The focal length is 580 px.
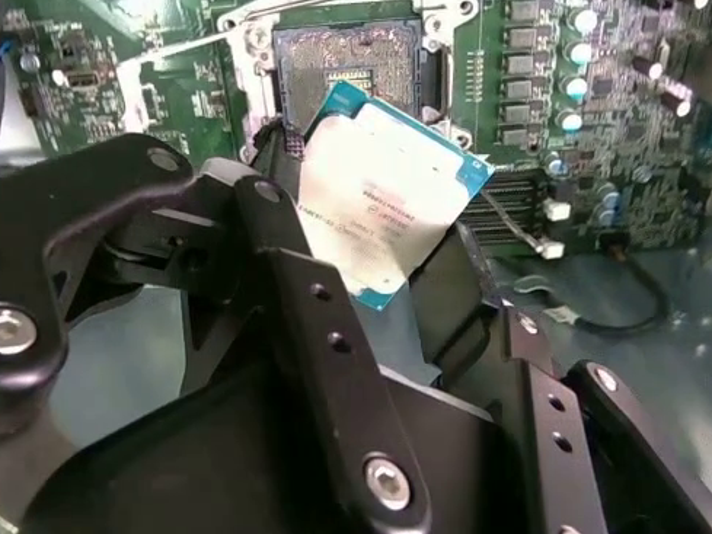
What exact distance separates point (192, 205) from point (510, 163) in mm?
188

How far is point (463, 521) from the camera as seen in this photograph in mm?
75

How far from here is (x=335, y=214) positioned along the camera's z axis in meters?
0.15

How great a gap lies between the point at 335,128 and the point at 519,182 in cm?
14.8

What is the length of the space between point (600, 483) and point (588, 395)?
16 mm

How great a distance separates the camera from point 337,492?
0.06 meters

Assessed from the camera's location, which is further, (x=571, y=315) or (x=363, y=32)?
(x=571, y=315)

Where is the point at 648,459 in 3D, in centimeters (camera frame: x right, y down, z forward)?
(5.0, 3.3, 10.2)

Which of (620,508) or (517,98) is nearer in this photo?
(620,508)

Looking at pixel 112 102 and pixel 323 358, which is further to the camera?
pixel 112 102

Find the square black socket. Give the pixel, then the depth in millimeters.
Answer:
(350,60), 233 millimeters

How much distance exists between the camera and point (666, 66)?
238 millimetres

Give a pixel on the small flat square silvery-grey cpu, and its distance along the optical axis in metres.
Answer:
[386, 204], 0.151 metres

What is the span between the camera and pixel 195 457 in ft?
0.21

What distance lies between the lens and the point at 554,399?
0.327ft

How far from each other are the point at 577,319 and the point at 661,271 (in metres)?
0.06

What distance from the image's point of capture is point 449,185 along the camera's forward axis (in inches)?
5.83

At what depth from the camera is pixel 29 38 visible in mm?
228

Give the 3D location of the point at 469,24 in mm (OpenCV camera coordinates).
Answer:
(45, -97, 228)
